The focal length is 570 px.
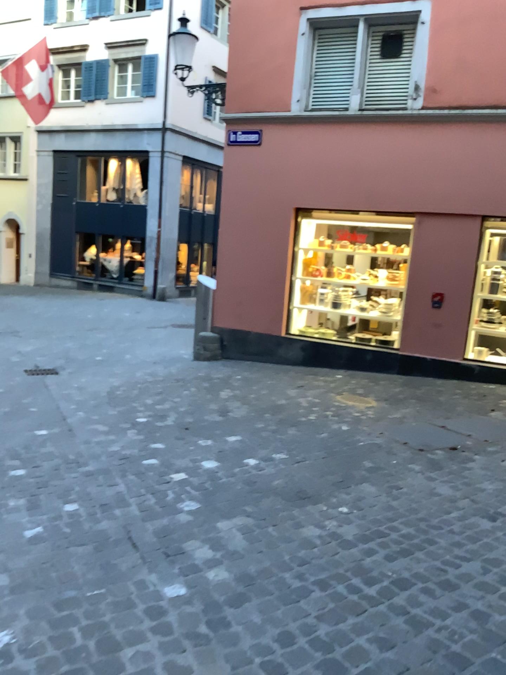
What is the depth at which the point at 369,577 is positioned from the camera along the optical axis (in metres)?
2.44

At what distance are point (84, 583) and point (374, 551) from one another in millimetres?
1322

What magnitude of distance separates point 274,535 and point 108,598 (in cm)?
92

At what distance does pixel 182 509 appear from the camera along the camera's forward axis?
3137 mm

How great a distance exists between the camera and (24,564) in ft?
8.07

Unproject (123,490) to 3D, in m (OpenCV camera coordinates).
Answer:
(-0.76, 0.95, 3.36)

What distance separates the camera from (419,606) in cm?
224

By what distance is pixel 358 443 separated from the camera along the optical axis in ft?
14.1

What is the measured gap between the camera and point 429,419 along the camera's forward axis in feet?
16.0

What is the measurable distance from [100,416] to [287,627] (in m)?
3.28

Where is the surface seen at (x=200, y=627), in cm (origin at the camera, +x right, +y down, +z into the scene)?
(-19, 108, 206)

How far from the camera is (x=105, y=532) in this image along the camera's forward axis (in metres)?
2.81

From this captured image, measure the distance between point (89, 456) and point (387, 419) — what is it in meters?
2.50

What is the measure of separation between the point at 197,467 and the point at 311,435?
112 cm

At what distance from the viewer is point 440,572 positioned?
8.23ft

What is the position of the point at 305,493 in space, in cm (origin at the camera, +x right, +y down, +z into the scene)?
(32, 98, 340)

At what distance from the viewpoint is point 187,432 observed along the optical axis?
460 cm
